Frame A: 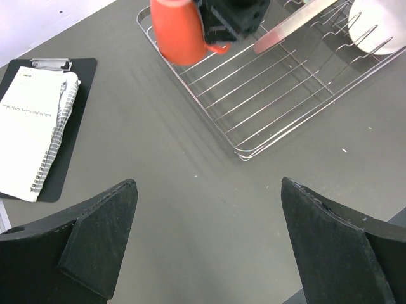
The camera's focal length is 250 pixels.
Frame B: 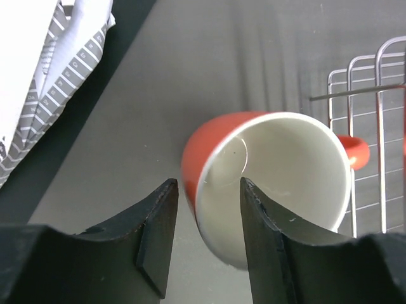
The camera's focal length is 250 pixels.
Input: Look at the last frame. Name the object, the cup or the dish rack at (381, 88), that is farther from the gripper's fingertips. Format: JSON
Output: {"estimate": "dish rack"}
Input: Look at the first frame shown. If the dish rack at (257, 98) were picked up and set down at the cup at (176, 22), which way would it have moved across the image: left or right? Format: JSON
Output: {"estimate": "left"}
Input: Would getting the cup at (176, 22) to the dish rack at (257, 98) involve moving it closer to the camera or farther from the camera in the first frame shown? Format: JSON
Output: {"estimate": "farther"}
